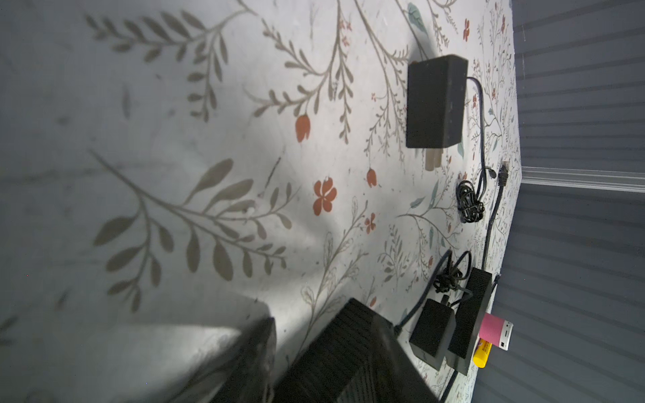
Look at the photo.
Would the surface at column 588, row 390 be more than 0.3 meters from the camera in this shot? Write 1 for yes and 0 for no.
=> 1
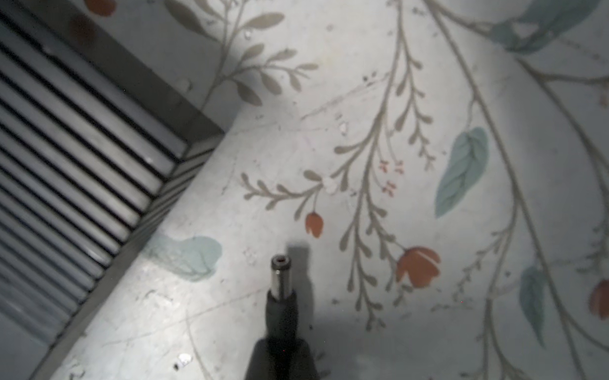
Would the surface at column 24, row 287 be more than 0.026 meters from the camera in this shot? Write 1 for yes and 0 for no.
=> 1
